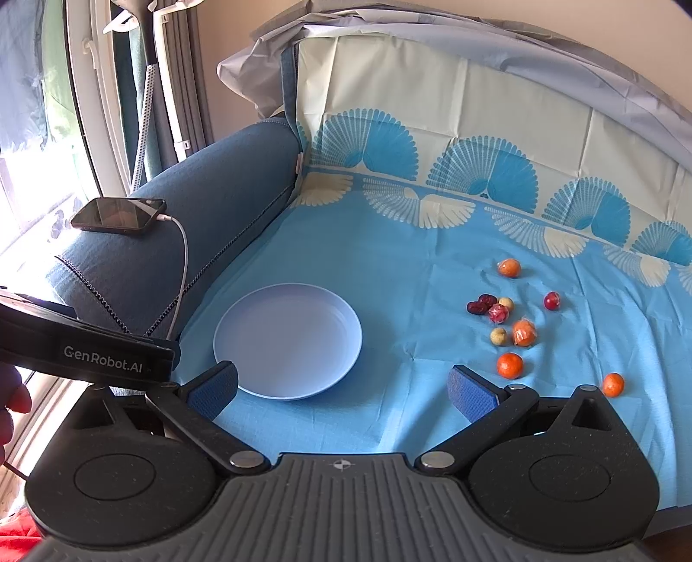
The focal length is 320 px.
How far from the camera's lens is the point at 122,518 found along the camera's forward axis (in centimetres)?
3.3

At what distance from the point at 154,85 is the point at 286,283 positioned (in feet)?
2.34

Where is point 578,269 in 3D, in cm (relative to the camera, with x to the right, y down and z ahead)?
(50.3, -4.4, 56.0)

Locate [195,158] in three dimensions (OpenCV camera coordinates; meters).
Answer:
(-0.294, -0.261, 0.557)

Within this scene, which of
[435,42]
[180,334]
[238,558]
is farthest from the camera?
[435,42]

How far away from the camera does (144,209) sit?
0.40 m

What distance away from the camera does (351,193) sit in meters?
0.76

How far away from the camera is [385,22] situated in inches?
21.87

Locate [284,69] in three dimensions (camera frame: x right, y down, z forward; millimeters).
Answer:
(-151, -559, 676)

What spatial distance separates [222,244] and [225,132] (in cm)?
75.5

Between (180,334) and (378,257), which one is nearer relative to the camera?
(180,334)

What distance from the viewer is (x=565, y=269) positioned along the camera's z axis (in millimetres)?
559

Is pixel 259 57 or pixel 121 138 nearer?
pixel 259 57

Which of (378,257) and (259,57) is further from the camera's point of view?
(259,57)

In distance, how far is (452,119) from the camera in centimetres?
63.7

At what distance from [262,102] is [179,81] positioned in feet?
1.02

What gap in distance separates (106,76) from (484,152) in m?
1.20

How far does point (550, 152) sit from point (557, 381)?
0.53 meters

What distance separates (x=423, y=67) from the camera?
0.59 meters

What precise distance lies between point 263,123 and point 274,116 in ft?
0.25

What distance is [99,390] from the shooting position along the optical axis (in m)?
0.08

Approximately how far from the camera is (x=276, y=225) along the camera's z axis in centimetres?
66.4

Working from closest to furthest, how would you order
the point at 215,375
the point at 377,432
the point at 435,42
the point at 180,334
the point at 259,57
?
the point at 215,375
the point at 377,432
the point at 180,334
the point at 435,42
the point at 259,57
